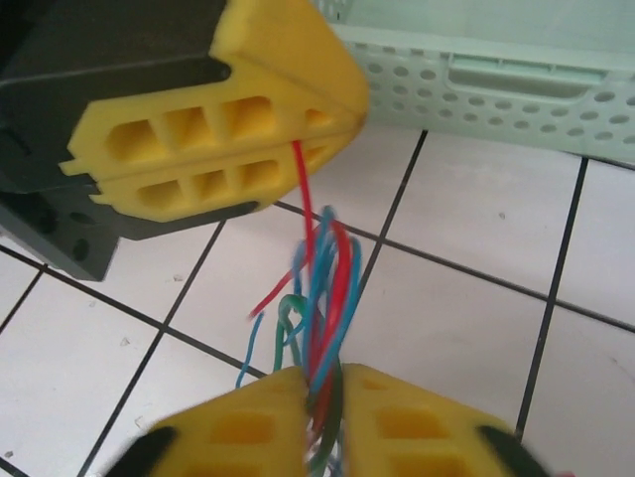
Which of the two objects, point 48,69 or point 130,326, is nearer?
point 48,69

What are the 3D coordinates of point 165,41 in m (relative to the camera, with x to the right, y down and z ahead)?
(-0.025, -0.033, 0.063)

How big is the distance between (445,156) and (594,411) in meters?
0.163

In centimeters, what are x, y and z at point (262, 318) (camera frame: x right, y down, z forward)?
(-3.2, 4.4, 22.9)

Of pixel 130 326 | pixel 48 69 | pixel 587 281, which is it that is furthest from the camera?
pixel 130 326

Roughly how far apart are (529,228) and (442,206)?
0.170 ft

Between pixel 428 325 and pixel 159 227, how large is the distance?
0.163m

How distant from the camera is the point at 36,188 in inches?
3.03

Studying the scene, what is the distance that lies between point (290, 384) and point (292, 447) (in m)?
0.020

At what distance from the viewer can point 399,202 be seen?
247mm

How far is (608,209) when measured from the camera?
0.753ft

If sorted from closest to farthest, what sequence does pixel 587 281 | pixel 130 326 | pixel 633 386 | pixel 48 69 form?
pixel 48 69, pixel 633 386, pixel 587 281, pixel 130 326

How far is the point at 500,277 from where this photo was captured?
222 mm

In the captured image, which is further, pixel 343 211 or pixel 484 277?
pixel 343 211

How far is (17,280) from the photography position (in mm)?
257

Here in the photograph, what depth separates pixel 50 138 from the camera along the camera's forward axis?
6.8cm

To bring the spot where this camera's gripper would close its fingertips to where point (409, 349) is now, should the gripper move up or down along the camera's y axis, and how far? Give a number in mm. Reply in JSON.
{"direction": "down", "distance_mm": 24}

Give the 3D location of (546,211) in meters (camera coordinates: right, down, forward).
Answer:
(0.138, -0.019, 0.234)

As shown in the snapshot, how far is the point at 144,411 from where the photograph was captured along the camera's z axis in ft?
0.710

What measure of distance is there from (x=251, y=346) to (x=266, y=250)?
58 mm

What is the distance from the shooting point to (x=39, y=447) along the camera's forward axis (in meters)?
0.215

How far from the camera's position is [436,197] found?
0.805 feet

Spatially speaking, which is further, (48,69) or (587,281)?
(587,281)

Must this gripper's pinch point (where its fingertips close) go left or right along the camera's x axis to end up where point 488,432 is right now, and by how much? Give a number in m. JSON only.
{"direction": "right", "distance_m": 0.025}

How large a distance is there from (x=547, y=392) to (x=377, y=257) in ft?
0.366

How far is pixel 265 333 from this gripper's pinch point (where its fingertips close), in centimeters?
13.7

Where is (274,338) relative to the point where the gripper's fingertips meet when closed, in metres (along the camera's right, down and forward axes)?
(-0.026, 0.020, 0.131)
